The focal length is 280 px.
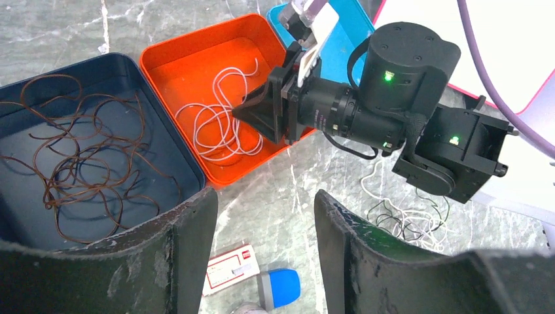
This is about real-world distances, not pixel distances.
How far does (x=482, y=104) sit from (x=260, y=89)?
0.504 m

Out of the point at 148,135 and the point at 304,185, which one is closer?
the point at 148,135

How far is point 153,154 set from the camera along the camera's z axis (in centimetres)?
35.0

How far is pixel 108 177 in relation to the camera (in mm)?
304

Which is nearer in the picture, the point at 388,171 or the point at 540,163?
the point at 540,163

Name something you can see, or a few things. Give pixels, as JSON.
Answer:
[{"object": "thin brown cable", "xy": [72, 170]}]

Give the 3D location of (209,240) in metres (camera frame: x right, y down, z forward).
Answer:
(-0.031, 0.038, 0.132)

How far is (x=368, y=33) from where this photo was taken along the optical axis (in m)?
0.488

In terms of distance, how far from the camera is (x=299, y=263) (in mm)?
396

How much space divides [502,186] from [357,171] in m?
0.240

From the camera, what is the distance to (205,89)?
395 millimetres

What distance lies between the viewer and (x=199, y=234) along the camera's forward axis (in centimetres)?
11.3

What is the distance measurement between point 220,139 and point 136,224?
147 millimetres

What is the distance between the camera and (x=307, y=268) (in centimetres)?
39.9

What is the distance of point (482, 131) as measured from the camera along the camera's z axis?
0.829 feet

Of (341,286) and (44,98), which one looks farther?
(44,98)

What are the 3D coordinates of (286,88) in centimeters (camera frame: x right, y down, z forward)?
(0.9, -6.8, 27.4)

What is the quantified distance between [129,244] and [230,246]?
0.306 metres
